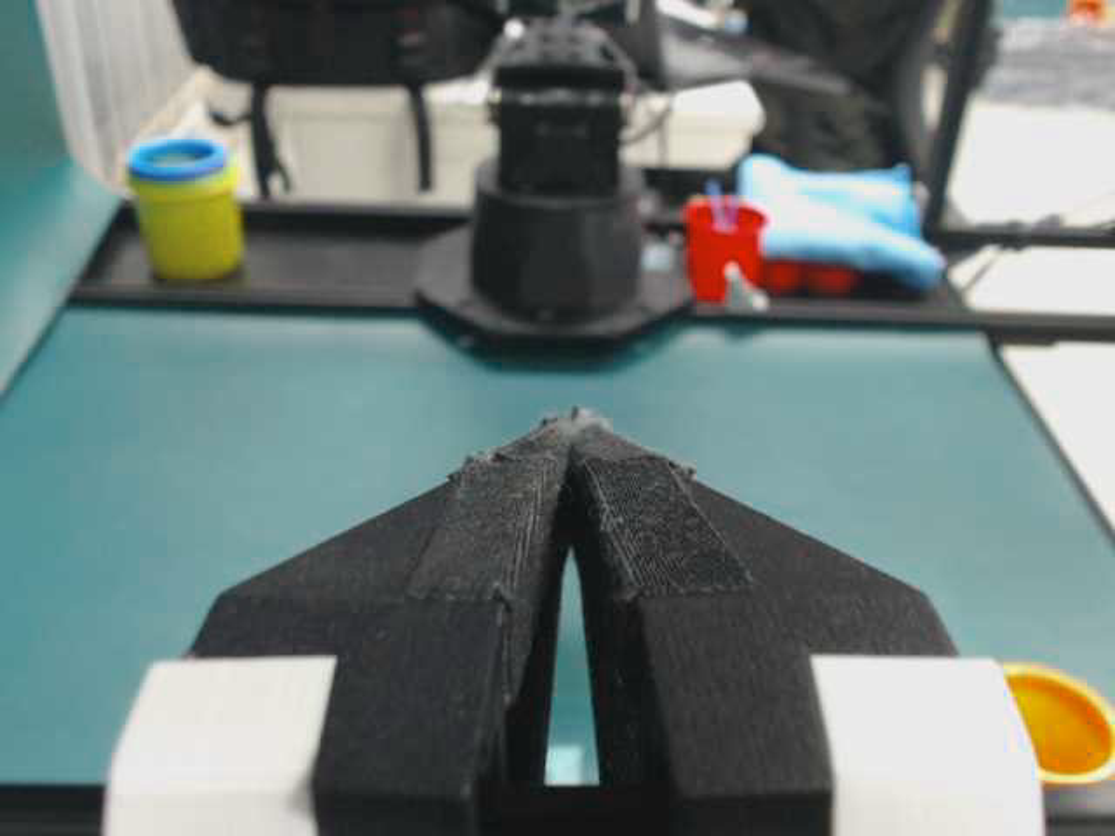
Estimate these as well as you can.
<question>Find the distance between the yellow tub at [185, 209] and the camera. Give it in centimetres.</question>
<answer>Depth: 87.9cm.</answer>
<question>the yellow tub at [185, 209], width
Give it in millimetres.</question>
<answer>Maybe 81mm.</answer>
